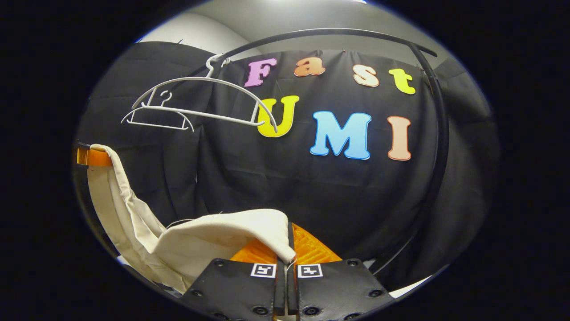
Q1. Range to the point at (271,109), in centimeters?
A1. 84.5 cm

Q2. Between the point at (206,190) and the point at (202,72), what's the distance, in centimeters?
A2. 116.3 cm

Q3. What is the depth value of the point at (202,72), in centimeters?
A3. 82.2 cm

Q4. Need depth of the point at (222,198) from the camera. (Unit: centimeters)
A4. 99.9 cm

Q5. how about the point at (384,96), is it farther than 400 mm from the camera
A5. yes

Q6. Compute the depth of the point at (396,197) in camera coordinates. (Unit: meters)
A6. 0.619 m

